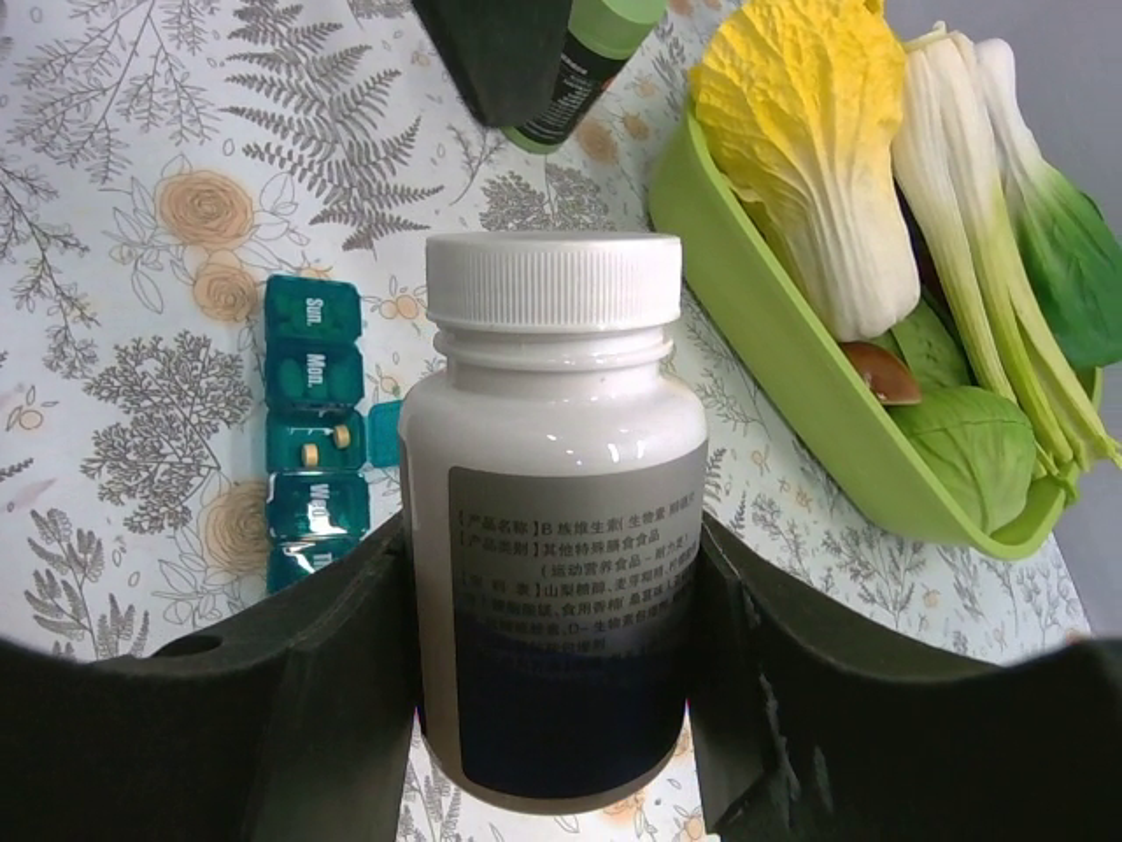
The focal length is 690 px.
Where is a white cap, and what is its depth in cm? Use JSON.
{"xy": [512, 281], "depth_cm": 9.0}
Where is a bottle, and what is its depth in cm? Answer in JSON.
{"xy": [554, 448], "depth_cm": 9.2}
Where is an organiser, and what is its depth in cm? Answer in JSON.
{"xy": [321, 446], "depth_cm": 28.9}
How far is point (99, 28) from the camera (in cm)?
30.8
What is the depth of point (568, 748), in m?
0.104
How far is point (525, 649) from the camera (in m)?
0.099
